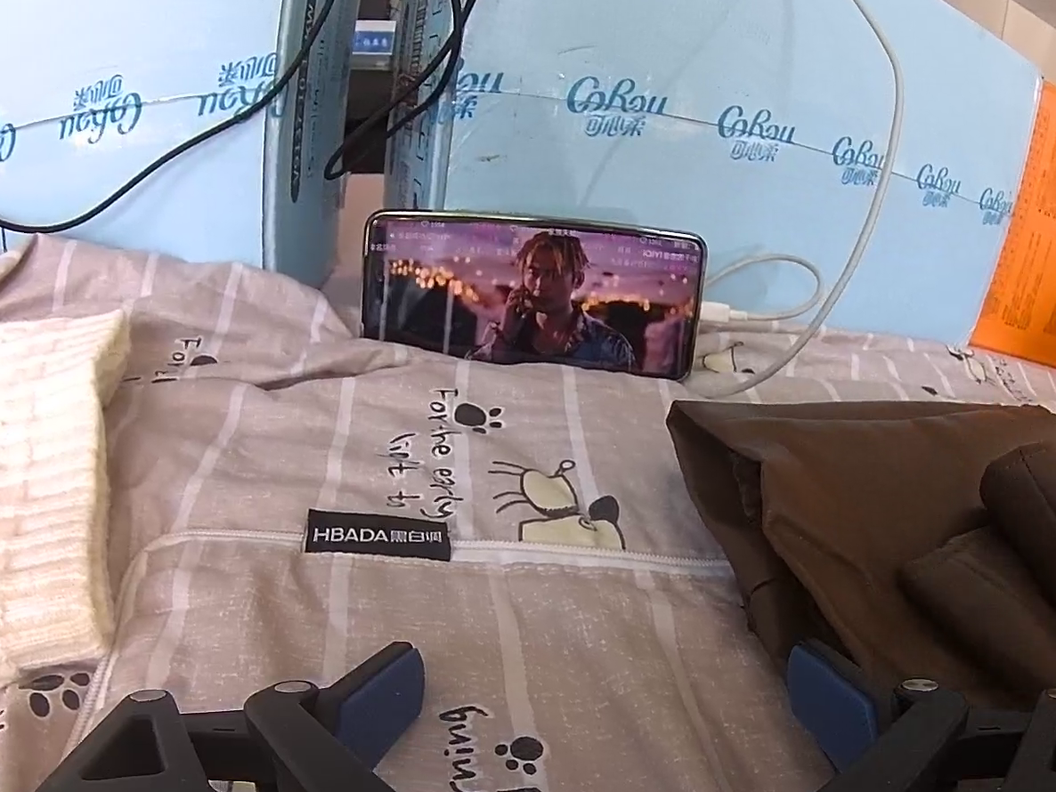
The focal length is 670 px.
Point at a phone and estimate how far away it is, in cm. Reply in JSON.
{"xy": [499, 288], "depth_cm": 28.8}
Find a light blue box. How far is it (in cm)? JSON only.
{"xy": [667, 63], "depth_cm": 28.1}
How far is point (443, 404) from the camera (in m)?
0.262
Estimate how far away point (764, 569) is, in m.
0.176
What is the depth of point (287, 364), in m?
0.256
